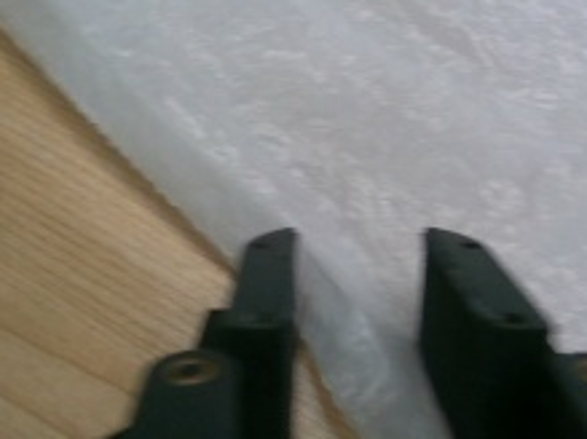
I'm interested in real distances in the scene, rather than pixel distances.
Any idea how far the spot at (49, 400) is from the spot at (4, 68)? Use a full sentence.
The distance from the spot at (49, 400) to the spot at (4, 68) is 4 inches.
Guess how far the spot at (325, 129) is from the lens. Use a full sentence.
The camera's distance to the spot at (325, 129) comes out to 5 inches.
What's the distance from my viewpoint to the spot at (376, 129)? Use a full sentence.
By my estimate, the spot at (376, 129) is 5 inches from the camera.
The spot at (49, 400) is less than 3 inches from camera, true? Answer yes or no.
No.
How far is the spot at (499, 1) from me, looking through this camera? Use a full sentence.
The photo places the spot at (499, 1) at a depth of 6 inches.
